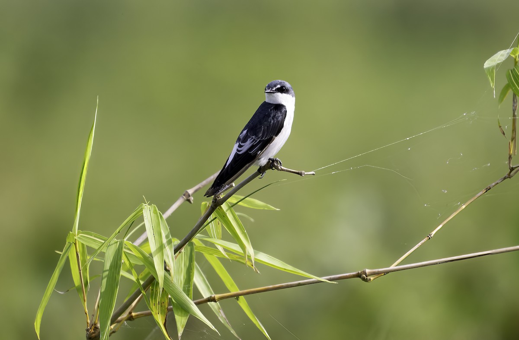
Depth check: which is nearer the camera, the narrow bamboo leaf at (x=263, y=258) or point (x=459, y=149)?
That's the narrow bamboo leaf at (x=263, y=258).
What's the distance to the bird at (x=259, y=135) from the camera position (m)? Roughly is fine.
It's about 0.62 m away.
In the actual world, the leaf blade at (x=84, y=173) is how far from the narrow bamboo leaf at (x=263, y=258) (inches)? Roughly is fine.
Roughly 7 in.
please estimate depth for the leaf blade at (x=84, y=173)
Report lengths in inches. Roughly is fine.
Roughly 21 in from the viewpoint.
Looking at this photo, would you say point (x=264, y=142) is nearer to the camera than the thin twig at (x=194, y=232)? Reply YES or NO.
NO
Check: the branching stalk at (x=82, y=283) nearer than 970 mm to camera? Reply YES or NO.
YES
